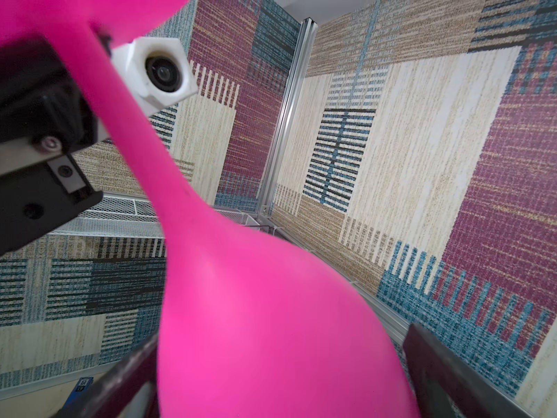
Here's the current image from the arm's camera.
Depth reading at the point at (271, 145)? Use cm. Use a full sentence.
Along the camera's viewing axis, the point at (271, 145) is 73.3 centimeters out.

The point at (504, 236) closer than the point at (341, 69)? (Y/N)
Y

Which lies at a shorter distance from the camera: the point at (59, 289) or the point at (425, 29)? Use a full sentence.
Between the point at (59, 289) and the point at (425, 29), the lens is nearest to the point at (425, 29).

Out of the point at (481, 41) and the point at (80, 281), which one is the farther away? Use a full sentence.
In this photo, of the point at (481, 41) and the point at (80, 281), the more distant one is the point at (80, 281).

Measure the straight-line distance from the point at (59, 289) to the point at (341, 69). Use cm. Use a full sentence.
The distance of the point at (59, 289) from the point at (341, 69) is about 80.5 centimeters.

